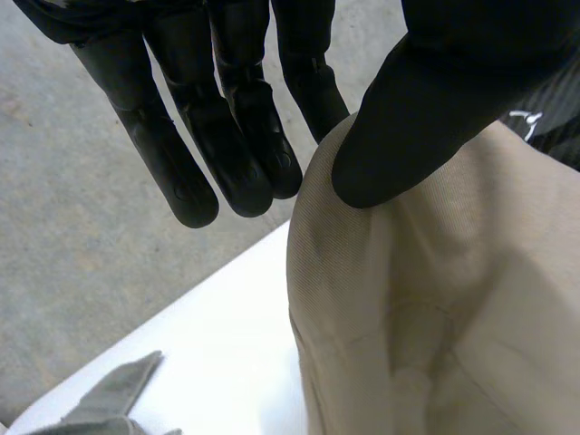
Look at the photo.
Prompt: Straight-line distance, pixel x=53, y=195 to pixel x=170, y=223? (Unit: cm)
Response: distance from pixel x=53, y=195 to pixel x=170, y=223 is roughly 18.9 cm

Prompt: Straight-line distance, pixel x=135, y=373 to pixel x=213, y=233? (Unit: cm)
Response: distance from pixel x=135, y=373 to pixel x=213, y=233 is roughly 29.1 cm

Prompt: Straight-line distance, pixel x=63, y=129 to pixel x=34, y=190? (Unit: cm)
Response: distance from pixel x=63, y=129 to pixel x=34, y=190 is roughly 10.9 cm

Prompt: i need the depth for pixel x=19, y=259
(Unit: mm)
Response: In this image, the depth of pixel x=19, y=259 is roughly 567 mm.

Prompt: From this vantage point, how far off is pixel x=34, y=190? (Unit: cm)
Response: In this image, the depth of pixel x=34, y=190 is roughly 56.3 cm.

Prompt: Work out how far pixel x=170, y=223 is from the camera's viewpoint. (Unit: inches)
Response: The z-distance from the camera to pixel x=170, y=223 is 25.5 in.

